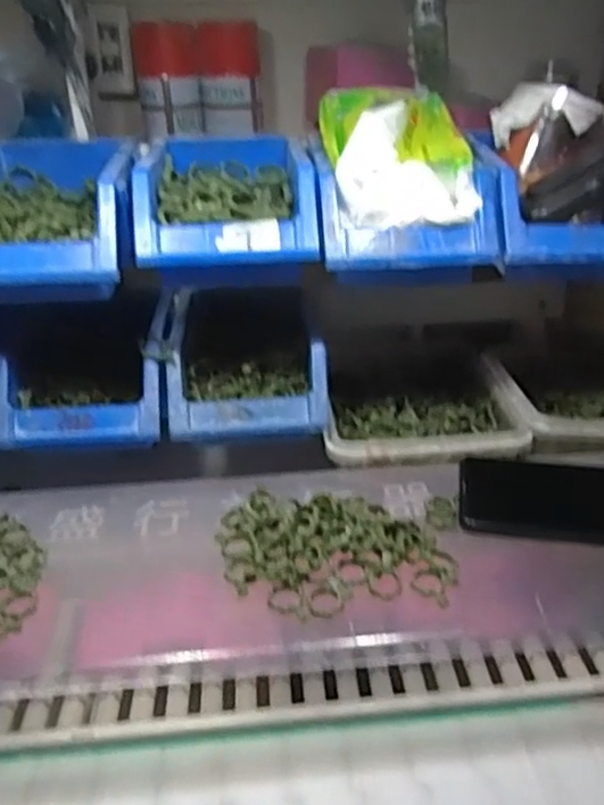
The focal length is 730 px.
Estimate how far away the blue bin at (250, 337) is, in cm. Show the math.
Endpoints: (165, 365), (327, 365)
Actual size ≈ 13.6 cm
Size in the image = 327 − 165 = 162 px
Depth = focal length × actual size ÷ size in the image = 730 × 13.6 ÷ 162 = 61.3 cm
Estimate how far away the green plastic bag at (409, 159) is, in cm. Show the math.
Endpoints: (326, 157), (473, 157)
Actual size ≈ 11.3 cm
Size in the image = 473 − 326 = 147 px
Depth = focal length × actual size ÷ size in the image = 730 × 11.3 ÷ 147 = 56.1 cm
